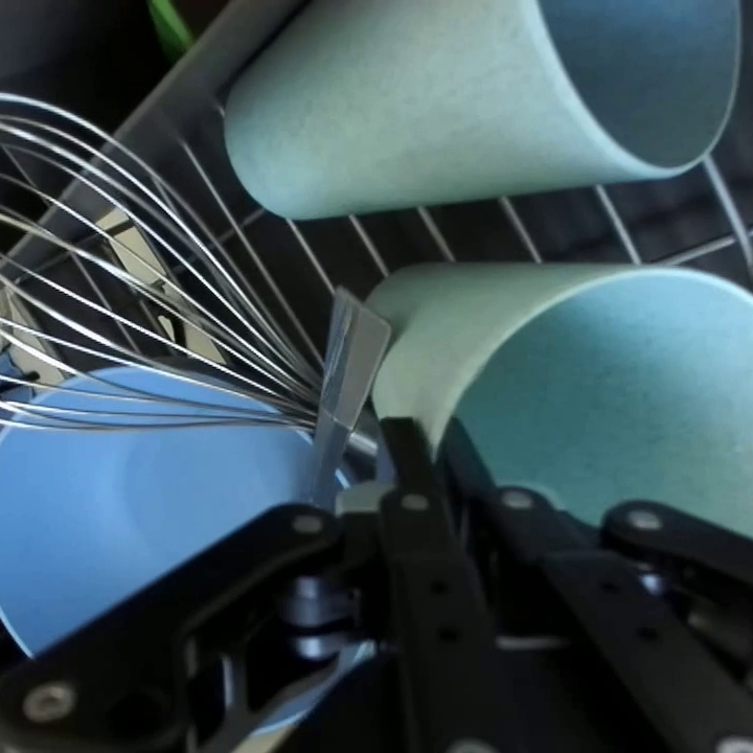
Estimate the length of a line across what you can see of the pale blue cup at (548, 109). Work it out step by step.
True size ≈ 14.0 cm
Edge pixels: (226, 109), (729, 109)
Apparent size = 729 − 226 = 503 px
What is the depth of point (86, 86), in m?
0.284
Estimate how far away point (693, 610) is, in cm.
11.3
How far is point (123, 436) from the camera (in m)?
0.361
